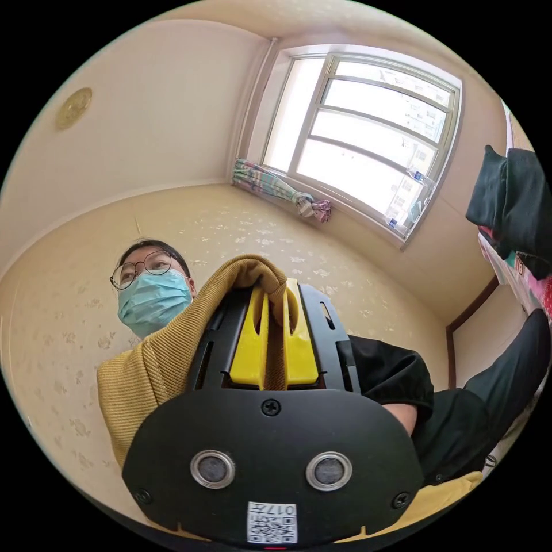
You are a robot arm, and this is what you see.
In the real scene, the point at x=331, y=283 and the point at x=214, y=178 are separated by 2.35 meters, point to point.
The distance between the lens and the point at x=214, y=178 is 2.08 meters.
From where the picture was taken, the point at x=268, y=142 is about 1.81 meters away.
The estimated depth of the point at x=366, y=326 from the camera is 0.80 meters.
Between the point at x=331, y=283 and the point at x=413, y=264, the more distant from the lens is the point at x=413, y=264.
